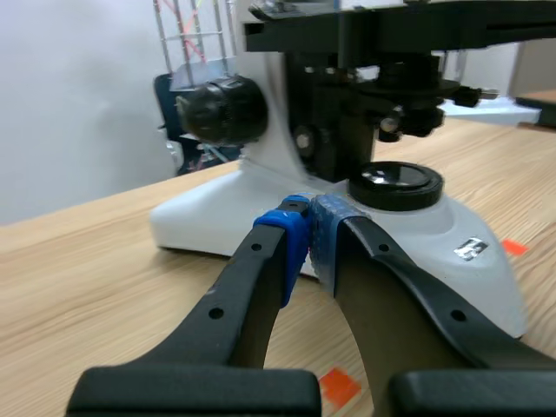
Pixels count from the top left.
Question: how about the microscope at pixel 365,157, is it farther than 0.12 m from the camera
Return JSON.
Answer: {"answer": true}

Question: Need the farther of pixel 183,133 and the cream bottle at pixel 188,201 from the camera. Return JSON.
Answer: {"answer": null}

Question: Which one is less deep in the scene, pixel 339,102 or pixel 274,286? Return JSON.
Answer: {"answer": "pixel 274,286"}

